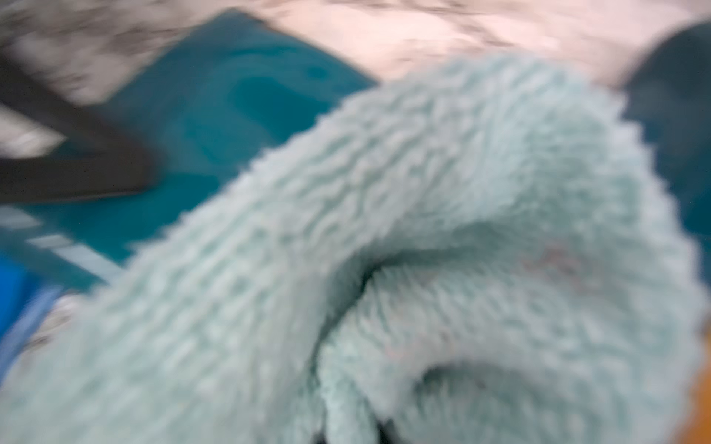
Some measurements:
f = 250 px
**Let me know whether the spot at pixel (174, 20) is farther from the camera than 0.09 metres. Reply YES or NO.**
YES

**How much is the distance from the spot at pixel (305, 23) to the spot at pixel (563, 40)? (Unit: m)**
0.221

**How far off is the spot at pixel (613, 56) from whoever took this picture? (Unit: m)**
0.212

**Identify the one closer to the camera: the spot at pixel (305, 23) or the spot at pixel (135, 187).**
spot at pixel (135, 187)

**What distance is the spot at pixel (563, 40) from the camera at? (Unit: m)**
0.214

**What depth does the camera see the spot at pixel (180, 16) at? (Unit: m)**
0.200

